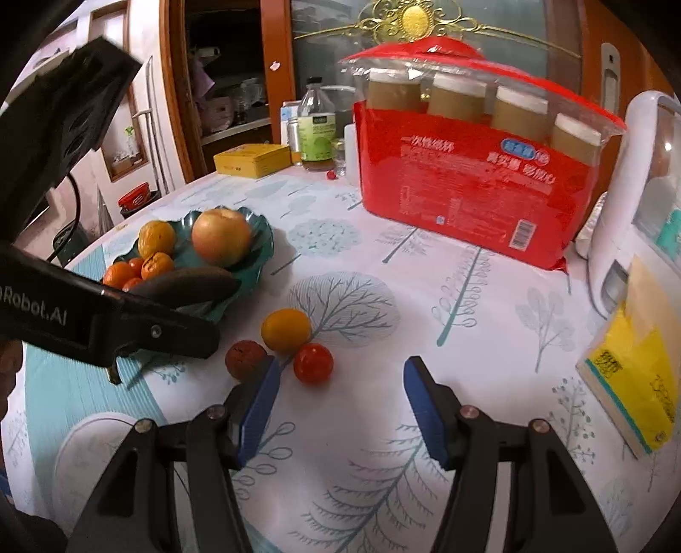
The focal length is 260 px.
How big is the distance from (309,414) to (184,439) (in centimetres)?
10.4

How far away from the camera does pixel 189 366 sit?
182 mm

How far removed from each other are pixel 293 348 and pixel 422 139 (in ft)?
0.76

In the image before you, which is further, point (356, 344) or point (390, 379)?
point (356, 344)

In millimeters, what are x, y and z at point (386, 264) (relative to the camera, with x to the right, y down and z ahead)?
(46, -29, 264)

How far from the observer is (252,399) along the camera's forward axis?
0.277 ft

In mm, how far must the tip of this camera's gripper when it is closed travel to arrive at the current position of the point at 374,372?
58

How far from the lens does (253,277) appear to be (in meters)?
0.23

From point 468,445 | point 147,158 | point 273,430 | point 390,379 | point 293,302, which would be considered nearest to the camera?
point 468,445

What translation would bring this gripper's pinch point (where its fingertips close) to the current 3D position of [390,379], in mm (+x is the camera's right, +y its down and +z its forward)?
(33, 24, 45)

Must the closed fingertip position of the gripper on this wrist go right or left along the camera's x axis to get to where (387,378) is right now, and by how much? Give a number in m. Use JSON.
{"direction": "right", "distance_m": 0.031}

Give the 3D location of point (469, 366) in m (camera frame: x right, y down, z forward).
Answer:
(0.097, 0.057, 0.176)

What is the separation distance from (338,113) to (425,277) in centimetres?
38.6

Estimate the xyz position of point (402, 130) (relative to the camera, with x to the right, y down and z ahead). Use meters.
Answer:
(0.062, -0.167, 0.225)

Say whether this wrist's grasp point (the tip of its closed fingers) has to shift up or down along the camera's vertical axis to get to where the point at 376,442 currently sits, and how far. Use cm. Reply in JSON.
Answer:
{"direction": "down", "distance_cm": 5.7}

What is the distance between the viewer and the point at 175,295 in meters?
0.19

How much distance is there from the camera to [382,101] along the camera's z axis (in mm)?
214

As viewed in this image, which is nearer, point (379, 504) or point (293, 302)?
point (379, 504)

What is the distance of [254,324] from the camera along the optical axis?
0.698ft

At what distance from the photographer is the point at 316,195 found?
0.40 meters

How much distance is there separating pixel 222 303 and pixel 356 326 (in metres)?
0.12

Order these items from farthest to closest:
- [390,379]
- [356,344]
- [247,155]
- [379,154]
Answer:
[247,155]
[379,154]
[356,344]
[390,379]

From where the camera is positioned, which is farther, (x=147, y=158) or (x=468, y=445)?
(x=147, y=158)

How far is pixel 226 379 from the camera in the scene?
17.6 cm

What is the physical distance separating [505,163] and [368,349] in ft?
0.72

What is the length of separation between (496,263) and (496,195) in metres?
0.08

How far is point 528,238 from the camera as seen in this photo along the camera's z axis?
23.7 centimetres
